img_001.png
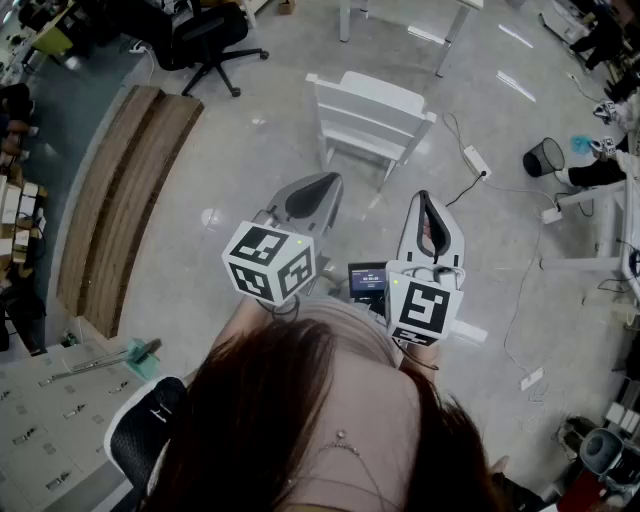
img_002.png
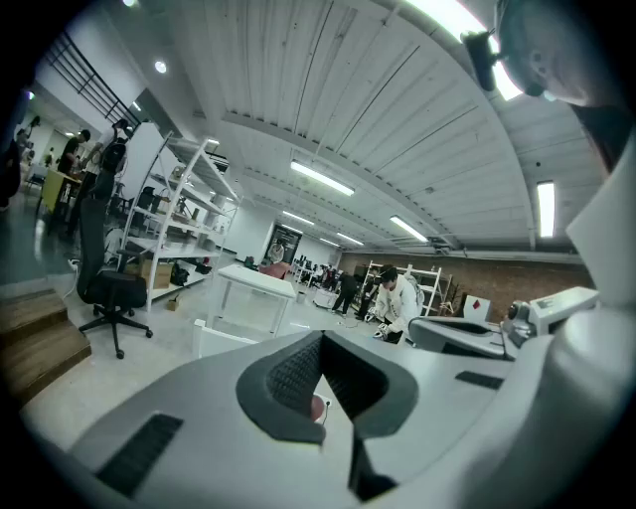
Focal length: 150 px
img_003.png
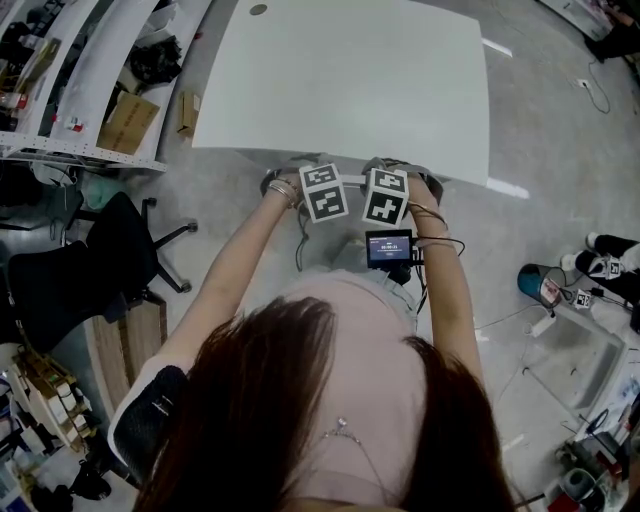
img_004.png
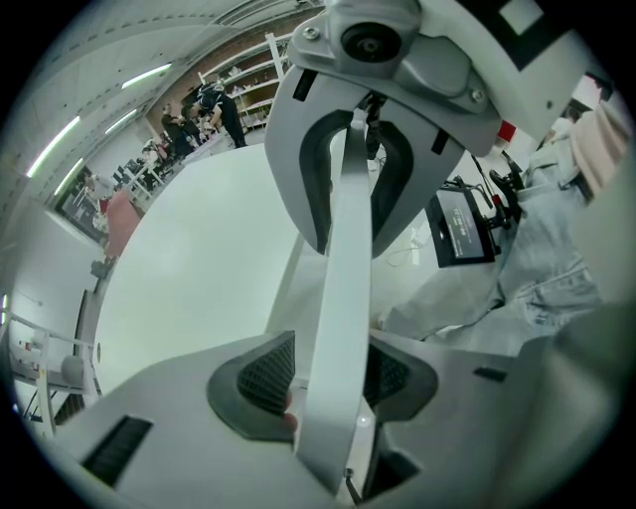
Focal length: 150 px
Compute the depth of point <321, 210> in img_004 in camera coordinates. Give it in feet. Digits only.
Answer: 0.3
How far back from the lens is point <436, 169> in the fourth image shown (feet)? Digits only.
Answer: 0.2
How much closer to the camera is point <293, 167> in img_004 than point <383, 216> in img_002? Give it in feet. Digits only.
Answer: 12.4
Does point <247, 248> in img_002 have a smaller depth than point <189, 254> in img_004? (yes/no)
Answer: No
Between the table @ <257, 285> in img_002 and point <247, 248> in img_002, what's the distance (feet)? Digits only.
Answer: 16.5
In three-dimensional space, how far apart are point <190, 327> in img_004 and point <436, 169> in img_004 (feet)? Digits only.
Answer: 1.0
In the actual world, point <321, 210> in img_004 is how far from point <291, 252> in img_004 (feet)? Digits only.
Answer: 0.3
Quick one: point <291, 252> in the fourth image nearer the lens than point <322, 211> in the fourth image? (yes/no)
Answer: No
